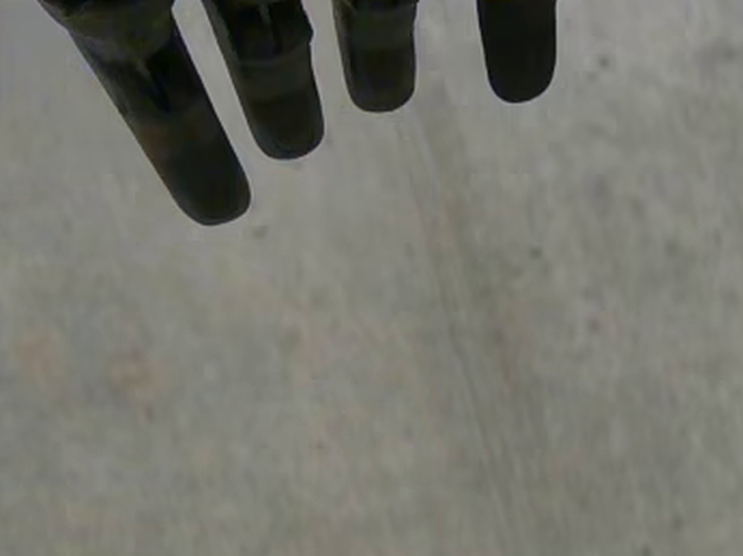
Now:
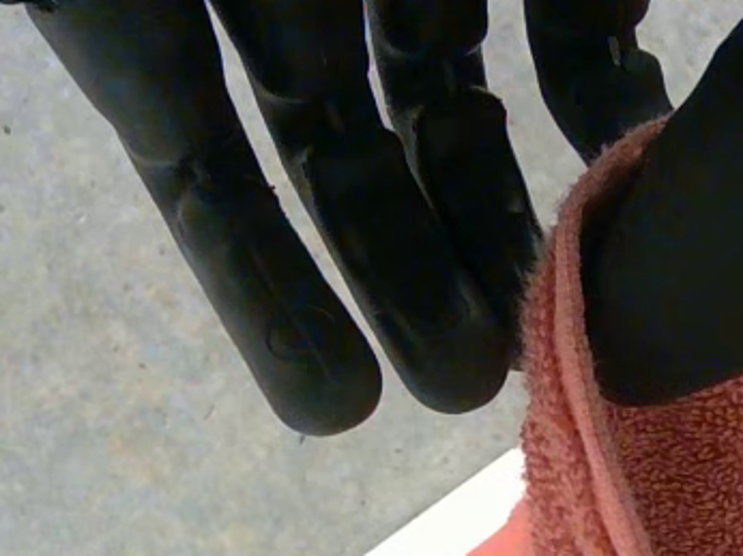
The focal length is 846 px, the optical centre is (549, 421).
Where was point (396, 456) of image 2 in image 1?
out of view
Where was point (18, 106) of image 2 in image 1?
[167, 399]
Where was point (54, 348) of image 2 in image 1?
out of view
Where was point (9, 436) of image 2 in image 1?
out of view
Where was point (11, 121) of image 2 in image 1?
[157, 410]
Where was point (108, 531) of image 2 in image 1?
out of view
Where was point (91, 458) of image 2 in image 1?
out of view
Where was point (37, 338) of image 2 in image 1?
out of view
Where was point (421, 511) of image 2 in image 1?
out of view
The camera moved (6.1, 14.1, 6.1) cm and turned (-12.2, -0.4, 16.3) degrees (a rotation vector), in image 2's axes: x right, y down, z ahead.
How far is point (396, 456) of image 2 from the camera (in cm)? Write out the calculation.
Match in image 1: out of view, so can't triangulate
Estimated depth: about 64.1 cm
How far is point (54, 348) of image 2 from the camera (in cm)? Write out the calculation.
Match in image 1: out of view, so can't triangulate
Estimated depth: about 56.6 cm
